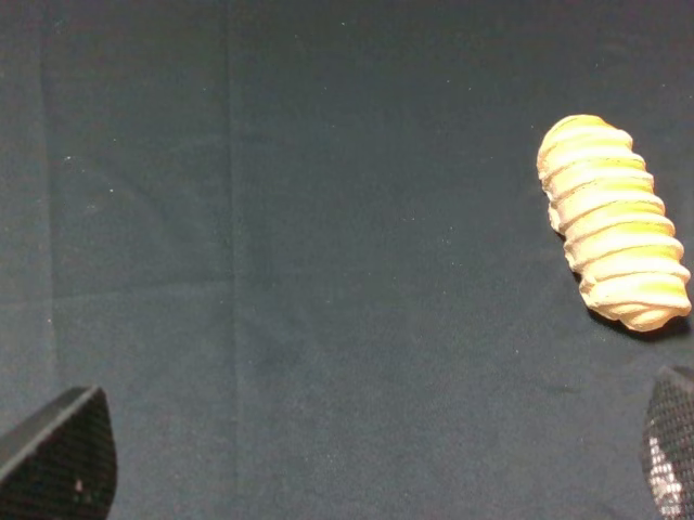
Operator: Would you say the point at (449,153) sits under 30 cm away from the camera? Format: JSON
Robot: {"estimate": false}
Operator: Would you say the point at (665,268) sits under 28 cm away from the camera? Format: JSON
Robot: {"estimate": false}
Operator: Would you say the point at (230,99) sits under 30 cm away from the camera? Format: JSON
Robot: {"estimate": false}
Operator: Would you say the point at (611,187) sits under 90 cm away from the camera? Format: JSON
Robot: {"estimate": true}
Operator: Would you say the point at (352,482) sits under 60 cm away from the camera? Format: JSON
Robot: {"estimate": true}
